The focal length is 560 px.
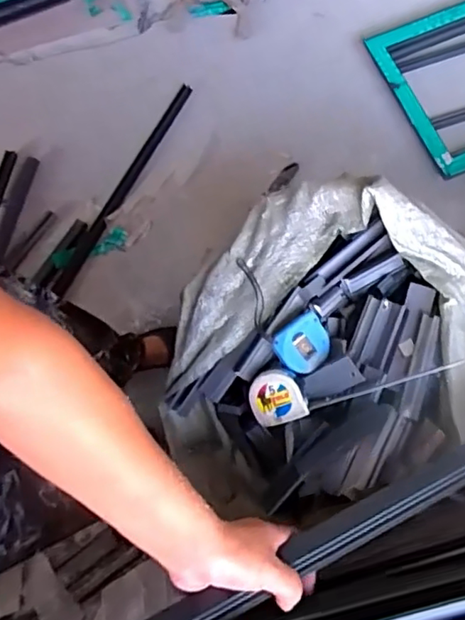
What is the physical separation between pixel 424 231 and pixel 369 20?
1.151 meters

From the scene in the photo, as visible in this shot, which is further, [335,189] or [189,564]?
[335,189]

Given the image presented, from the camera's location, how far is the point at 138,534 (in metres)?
0.478

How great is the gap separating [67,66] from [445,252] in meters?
1.398

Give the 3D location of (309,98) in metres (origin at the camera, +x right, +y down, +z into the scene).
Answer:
(0.222, -0.617, 1.532)

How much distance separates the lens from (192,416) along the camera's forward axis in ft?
2.625

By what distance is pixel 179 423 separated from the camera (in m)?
0.811

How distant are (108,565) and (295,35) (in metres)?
1.440

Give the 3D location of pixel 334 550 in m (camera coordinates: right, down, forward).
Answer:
(0.095, 0.207, 0.543)

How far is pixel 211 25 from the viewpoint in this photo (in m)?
1.600

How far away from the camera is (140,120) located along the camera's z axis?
1.698m

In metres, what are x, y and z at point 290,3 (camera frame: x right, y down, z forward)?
(0.174, -0.956, 1.591)

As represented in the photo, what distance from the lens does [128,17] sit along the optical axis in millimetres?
1651

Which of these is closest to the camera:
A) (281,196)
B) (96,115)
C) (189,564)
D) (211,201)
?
(189,564)

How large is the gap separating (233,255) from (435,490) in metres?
0.392

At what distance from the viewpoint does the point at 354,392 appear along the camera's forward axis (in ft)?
2.331

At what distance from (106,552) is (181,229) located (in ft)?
2.401

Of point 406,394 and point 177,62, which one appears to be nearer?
point 406,394

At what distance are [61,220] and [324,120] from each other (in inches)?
30.19

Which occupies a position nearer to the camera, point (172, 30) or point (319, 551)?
point (319, 551)

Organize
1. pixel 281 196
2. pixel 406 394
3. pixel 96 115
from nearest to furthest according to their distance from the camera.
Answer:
1. pixel 406 394
2. pixel 281 196
3. pixel 96 115

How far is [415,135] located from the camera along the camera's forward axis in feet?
4.653

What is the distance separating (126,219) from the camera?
1515 millimetres
